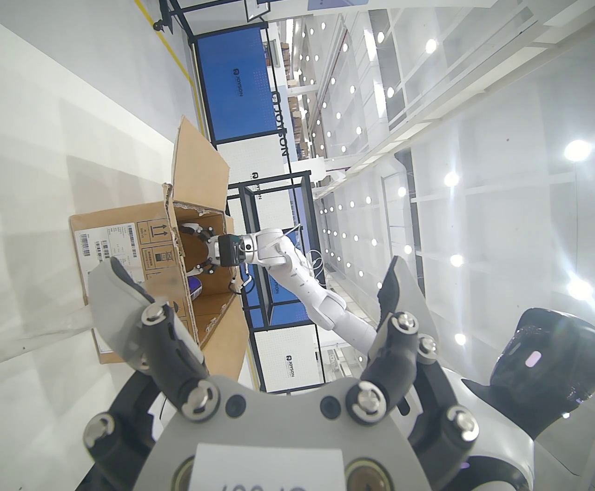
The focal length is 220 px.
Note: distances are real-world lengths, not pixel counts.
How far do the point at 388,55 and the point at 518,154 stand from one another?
2945 millimetres

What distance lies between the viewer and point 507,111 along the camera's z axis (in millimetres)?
3308

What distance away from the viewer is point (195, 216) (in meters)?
0.587

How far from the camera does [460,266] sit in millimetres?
4214

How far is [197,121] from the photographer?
113.75 inches

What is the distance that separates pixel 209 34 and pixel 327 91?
3.604 meters

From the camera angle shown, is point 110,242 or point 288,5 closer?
point 110,242

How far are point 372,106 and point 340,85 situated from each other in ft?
4.042

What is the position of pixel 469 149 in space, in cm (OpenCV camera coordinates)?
(336.1, -181.9, 384.9)

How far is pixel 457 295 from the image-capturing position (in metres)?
4.319

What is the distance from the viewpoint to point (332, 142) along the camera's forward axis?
600.5 centimetres

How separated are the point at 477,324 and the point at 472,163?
2994 millimetres

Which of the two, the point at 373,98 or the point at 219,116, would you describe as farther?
the point at 373,98

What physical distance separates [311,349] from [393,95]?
5.163 m

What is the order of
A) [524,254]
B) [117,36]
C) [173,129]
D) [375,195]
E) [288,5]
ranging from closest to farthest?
[117,36] < [173,129] < [288,5] < [524,254] < [375,195]

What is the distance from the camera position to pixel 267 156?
3.114m

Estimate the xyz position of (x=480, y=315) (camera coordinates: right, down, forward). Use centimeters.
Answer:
(368.0, 122.5, 398.3)

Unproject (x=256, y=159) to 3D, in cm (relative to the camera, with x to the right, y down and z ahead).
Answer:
(-39.5, -126.8, 312.6)

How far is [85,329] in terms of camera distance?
312mm

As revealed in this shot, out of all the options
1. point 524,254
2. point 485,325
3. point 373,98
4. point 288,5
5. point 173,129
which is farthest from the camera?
point 373,98

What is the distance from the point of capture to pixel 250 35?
2.969m

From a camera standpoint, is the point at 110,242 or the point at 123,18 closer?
the point at 110,242

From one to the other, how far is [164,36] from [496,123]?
197.37 inches
